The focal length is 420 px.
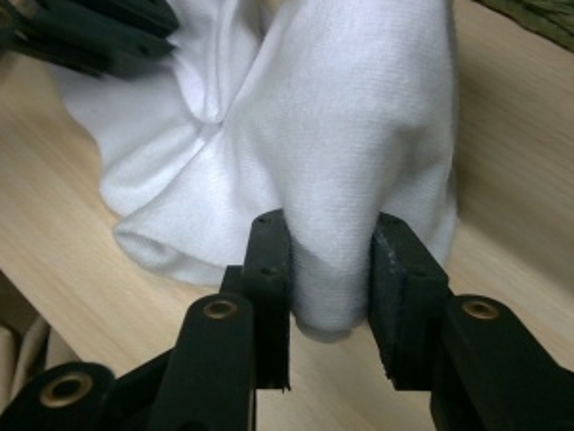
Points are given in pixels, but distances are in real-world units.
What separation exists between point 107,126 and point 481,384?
5.58 inches

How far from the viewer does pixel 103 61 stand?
140mm

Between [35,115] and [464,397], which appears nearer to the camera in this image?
[464,397]

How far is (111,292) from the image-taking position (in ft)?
0.487

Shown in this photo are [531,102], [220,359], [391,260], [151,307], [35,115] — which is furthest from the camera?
[35,115]

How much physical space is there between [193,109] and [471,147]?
3.47 inches

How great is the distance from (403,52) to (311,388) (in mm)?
99

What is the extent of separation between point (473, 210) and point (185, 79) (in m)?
0.100

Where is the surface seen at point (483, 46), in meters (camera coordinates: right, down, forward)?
(0.062, -0.053, 0.129)

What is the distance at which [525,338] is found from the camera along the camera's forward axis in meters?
0.060

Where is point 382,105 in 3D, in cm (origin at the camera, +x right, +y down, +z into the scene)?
(1.8, -2.0, 7.7)

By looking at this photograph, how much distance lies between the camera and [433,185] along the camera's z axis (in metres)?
0.094

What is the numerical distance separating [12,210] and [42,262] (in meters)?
0.026

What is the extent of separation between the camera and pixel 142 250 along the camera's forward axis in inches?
4.60

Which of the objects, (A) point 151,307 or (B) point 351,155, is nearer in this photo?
(B) point 351,155

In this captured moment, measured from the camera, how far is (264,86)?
0.313 ft

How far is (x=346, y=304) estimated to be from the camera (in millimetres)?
88

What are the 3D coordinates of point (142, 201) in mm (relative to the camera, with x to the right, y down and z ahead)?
(-47, -5, 136)

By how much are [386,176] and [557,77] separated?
3.14 inches

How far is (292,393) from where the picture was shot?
0.129 meters

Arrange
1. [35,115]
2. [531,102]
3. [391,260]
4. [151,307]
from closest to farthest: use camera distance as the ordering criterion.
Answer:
1. [391,260]
2. [531,102]
3. [151,307]
4. [35,115]

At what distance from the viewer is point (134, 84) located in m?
0.146

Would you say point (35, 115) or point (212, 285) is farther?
point (35, 115)
